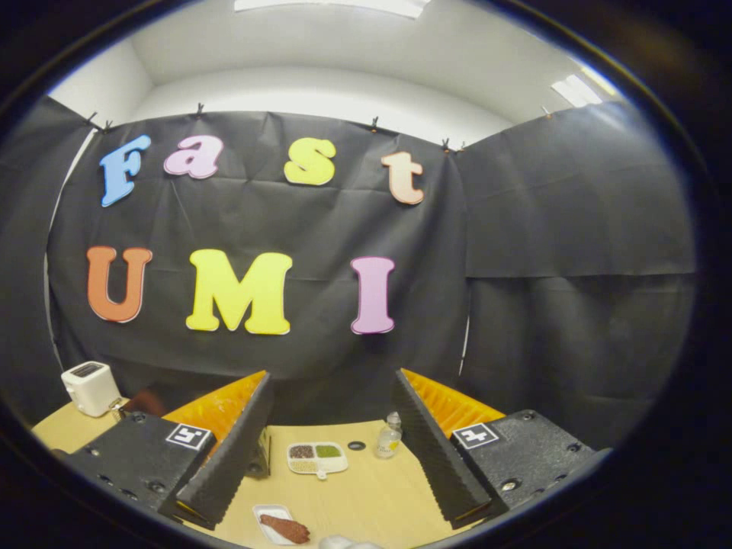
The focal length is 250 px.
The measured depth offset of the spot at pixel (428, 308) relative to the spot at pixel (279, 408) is 23.3 cm.
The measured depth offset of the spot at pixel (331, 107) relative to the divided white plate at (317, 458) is 41.2 cm.
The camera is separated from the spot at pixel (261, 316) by 74.4 cm.
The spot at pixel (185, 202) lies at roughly 67.0 cm from the camera.
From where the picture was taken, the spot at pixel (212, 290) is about 69.5 cm away.
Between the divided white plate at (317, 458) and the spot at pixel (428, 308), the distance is 72.3 cm.
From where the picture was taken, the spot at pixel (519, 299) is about 76.0 cm away.
